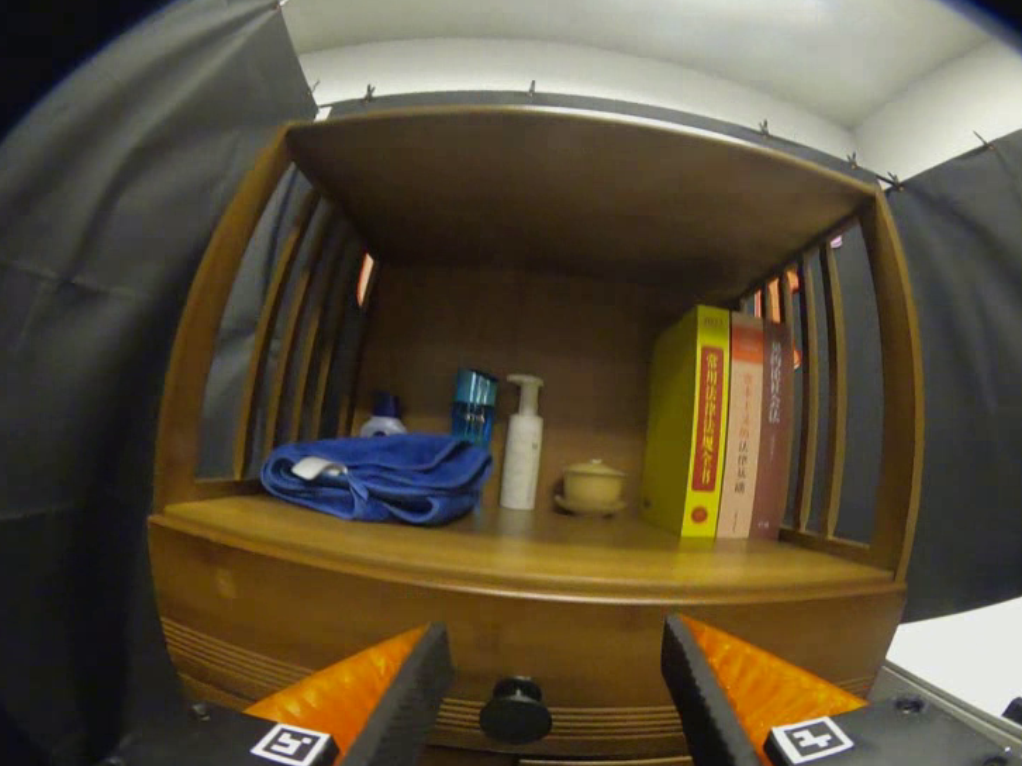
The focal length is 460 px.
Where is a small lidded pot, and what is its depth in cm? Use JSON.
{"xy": [594, 486], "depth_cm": 53.8}
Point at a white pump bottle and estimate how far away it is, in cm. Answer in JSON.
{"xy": [521, 445], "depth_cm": 57.4}
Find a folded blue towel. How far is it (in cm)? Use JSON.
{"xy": [383, 478], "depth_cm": 35.2}
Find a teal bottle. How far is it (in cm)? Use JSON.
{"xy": [472, 404], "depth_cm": 55.6}
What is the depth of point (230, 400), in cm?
84.8
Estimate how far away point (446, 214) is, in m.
0.47
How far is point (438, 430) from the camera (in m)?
0.61
